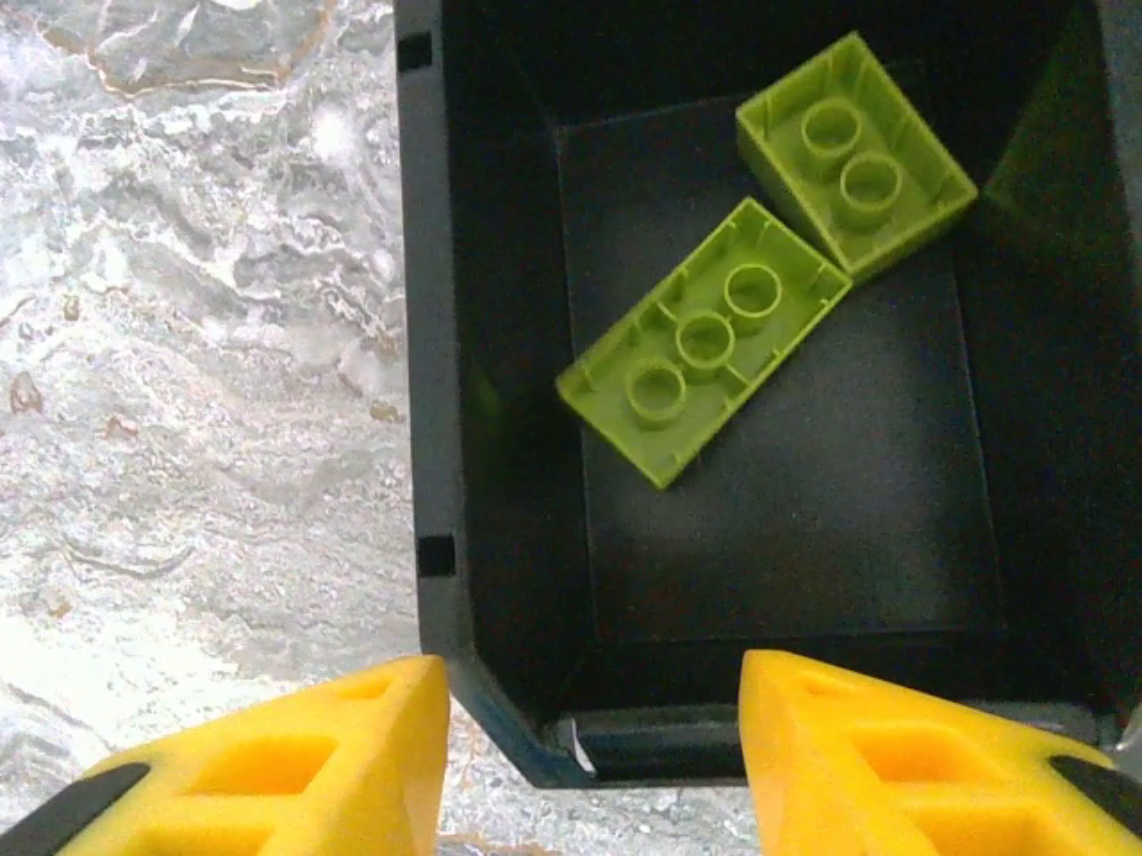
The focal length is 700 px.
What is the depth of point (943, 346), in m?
0.170
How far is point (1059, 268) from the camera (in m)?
0.120
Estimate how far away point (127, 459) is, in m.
0.228
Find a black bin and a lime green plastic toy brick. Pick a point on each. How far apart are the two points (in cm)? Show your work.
Black bin: pixel (914, 516), depth ≈ 16.9 cm
Lime green plastic toy brick: pixel (716, 329), depth ≈ 16.3 cm
Difference in the image plane ≈ 6.6 cm
Depth difference = 16.9 - 16.3 = 0.6 cm
Straight-line distance = sqrt(difference in the image plane^2 + depth difference^2) = sqrt(6.6^2 + 0.6^2) = 6.6 cm
